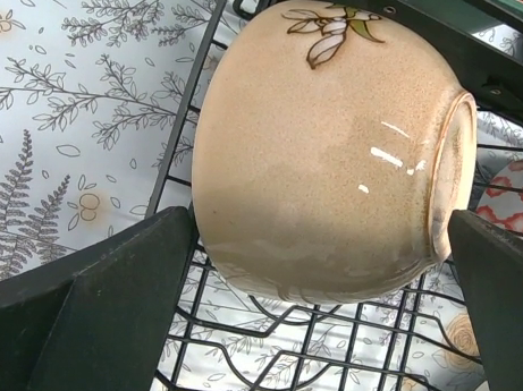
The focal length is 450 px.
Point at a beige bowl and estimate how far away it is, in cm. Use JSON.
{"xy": [335, 152], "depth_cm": 12.0}
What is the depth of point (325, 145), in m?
0.12
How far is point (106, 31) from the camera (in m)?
0.23
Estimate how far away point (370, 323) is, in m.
0.25
